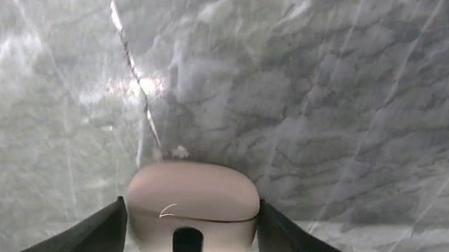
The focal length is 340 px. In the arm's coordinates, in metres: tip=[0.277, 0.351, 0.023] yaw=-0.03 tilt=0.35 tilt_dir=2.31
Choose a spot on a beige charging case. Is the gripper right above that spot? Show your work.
Beige charging case: pixel (191, 206)
Spot straight below the gripper: (190, 208)
Offset right in the picture ≈ 0.005 m
Offset up in the picture ≈ 0.015 m
Picture right, in the arm's axes = (cos(yaw), sin(yaw)) = (cos(-0.03), sin(-0.03)) = (1.000, -0.030)
Picture up, in the arm's axes = (-sin(yaw), cos(yaw)) = (0.030, 1.000)
Move = offset right × picture right + offset up × picture up = 0.005 × (1.000, -0.030) + 0.015 × (0.030, 1.000) = (0.005, 0.015) m
Goal = tip + move = (0.277, 0.351) + (0.005, 0.015) = (0.282, 0.366) m
Length of the move = √(0.005² + 0.015²) = 0.016 m
Lined up (within 0.02 m)? 0.016 < 0.02, so yes
